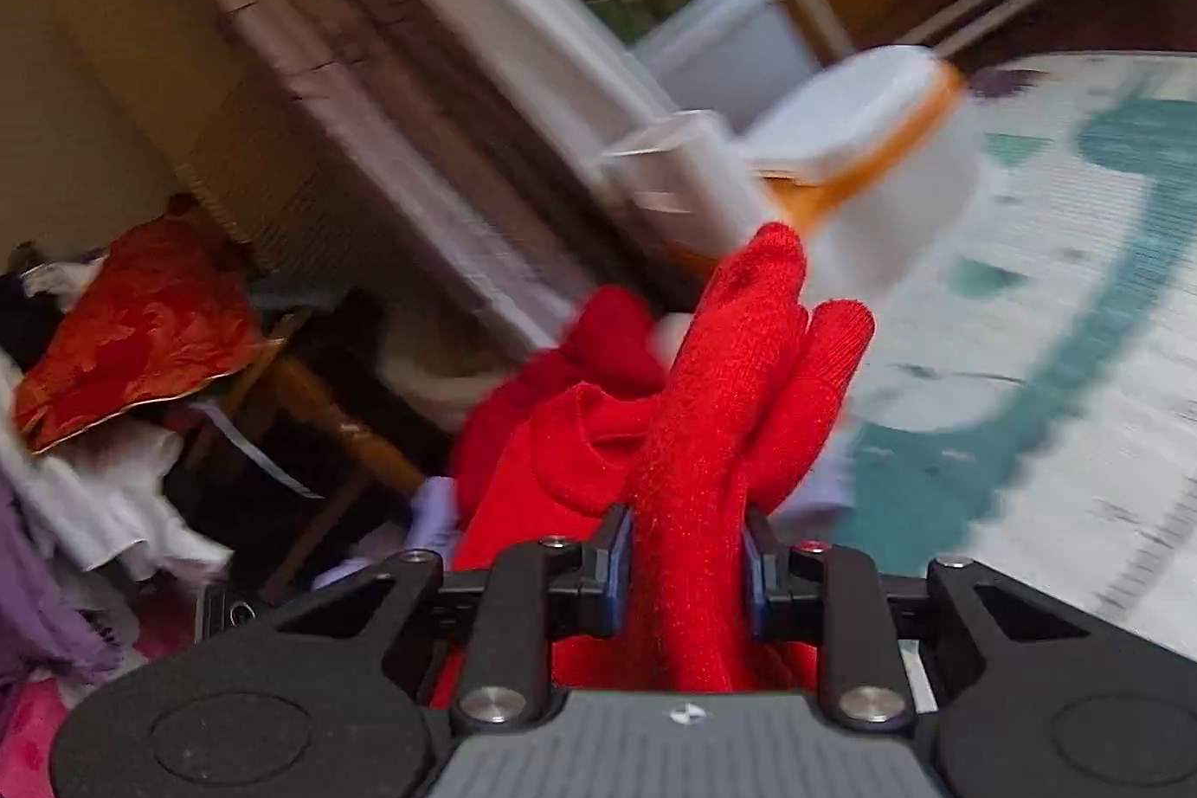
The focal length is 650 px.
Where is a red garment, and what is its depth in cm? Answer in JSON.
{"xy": [605, 350], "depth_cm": 48.3}
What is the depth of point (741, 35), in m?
0.836
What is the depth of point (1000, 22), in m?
0.929
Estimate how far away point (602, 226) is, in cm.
75.7
